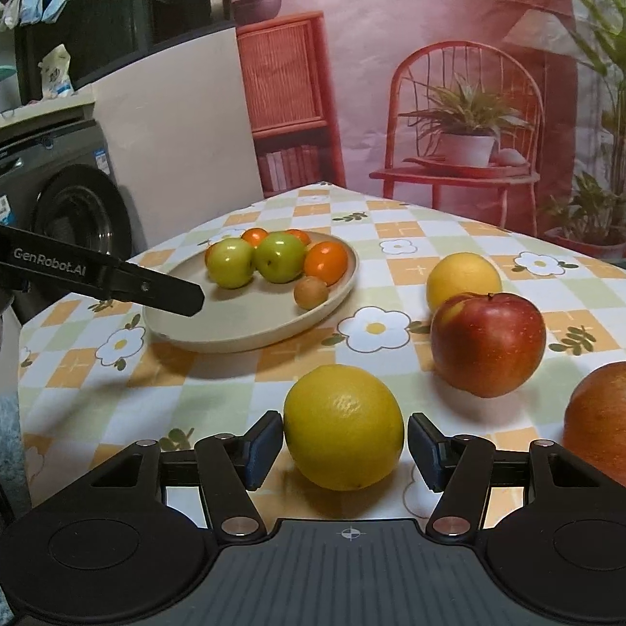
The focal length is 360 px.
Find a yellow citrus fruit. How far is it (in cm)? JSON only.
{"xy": [344, 424], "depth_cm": 12.1}
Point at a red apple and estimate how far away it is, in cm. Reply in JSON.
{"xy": [489, 345], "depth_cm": 16.9}
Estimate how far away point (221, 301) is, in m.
0.313
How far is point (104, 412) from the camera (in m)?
0.218
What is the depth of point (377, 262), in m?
0.355
